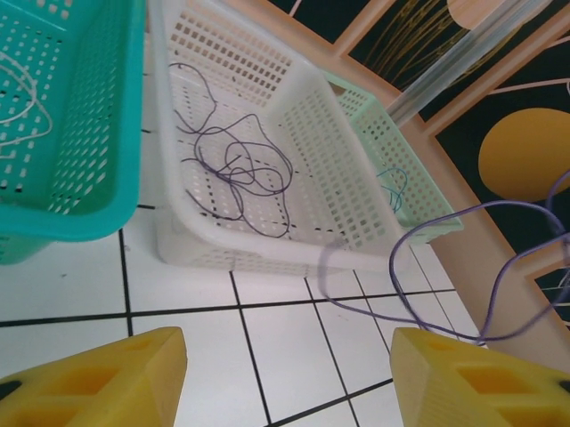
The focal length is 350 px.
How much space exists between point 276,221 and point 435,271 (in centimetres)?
37.5

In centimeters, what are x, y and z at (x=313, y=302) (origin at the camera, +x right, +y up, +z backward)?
(3.3, -9.5, -38.8)

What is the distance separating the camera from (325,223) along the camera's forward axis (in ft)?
1.440

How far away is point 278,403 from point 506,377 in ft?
0.852

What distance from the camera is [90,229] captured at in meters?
0.162

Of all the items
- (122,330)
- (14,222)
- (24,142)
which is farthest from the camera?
(24,142)

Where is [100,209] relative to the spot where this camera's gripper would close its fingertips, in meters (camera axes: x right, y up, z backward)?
(-0.092, 0.037, -0.079)

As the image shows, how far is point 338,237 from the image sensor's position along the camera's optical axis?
0.418 metres

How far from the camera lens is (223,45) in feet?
1.476

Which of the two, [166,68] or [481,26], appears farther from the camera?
[481,26]

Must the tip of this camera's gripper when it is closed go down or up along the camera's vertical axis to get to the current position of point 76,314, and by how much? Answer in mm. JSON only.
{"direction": "down", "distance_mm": 32}

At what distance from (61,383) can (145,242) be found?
24.2 cm

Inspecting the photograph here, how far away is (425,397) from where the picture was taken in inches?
2.90

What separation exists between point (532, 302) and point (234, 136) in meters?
0.582

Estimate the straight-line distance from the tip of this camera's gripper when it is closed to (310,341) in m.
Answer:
0.278

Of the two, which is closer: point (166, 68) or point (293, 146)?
point (166, 68)

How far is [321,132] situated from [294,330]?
0.873 feet

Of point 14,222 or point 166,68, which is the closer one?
point 14,222

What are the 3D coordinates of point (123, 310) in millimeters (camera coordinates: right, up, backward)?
(-116, -70, -255)

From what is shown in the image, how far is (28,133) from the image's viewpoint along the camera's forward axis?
11.06 inches

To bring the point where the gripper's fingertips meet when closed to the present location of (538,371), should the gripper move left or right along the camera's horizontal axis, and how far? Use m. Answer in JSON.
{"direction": "right", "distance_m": 0.048}

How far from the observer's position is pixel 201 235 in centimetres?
20.5

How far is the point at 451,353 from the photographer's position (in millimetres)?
75

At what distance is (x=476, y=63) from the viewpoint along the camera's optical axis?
73.0 cm

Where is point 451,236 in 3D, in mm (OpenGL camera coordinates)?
(347, -43, -725)

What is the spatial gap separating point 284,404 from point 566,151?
2.096 ft

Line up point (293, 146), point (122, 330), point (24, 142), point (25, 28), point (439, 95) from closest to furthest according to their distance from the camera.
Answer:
point (122, 330) → point (24, 142) → point (25, 28) → point (293, 146) → point (439, 95)
